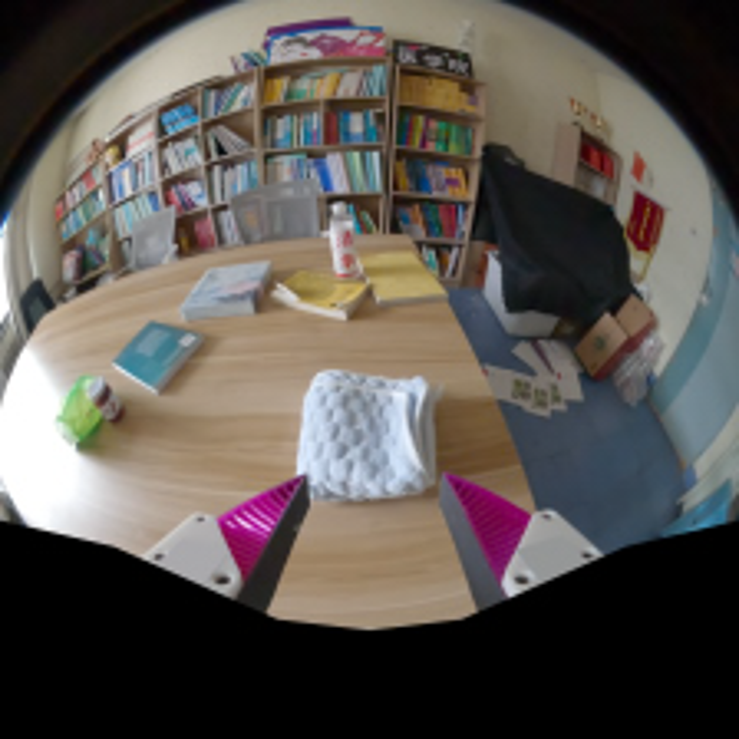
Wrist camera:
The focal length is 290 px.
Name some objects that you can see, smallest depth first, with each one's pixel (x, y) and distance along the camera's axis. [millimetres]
folded white towel: [361, 437]; 359 mm
teal book: [160, 351]; 533 mm
white bottle: [341, 225]; 628 mm
light blue book: [225, 291]; 649 mm
open yellow book: [311, 291]; 672 mm
open yellow book: [394, 278]; 731 mm
gray chair: [268, 212]; 1273 mm
cardboard box: [605, 344]; 1316 mm
black cloth: [562, 249]; 1428 mm
gray chair: [153, 239]; 1511 mm

